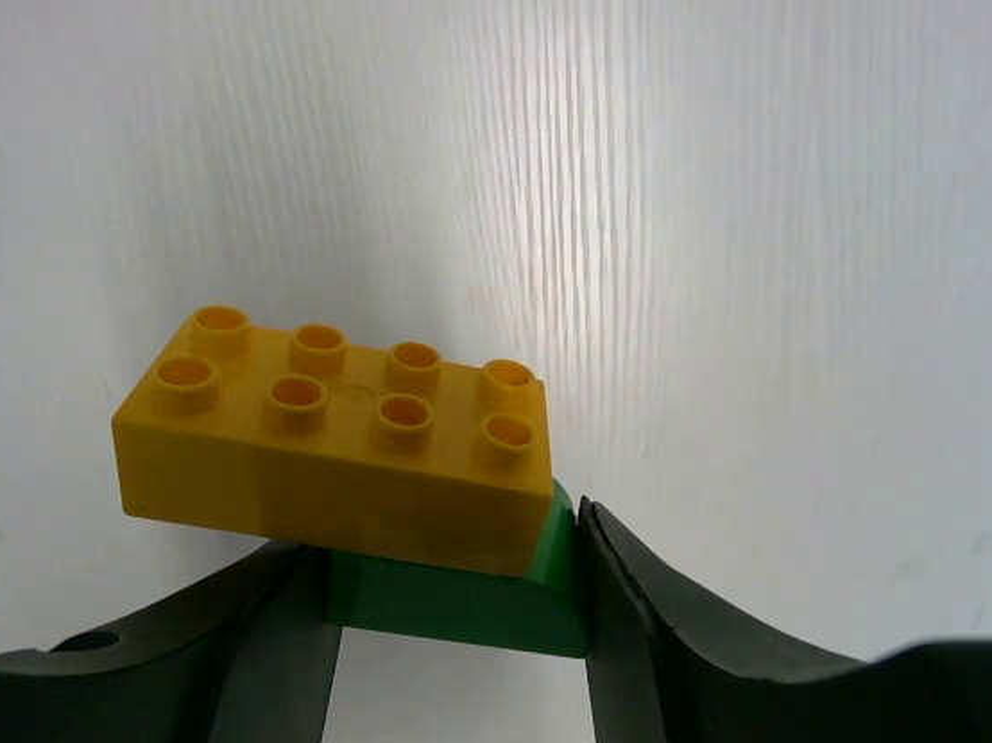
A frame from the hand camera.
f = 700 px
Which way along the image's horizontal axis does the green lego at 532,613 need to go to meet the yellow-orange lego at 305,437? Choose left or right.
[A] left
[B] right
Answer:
A
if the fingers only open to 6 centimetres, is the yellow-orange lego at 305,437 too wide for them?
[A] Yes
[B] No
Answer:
B
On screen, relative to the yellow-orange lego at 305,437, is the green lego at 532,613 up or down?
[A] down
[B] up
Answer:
A
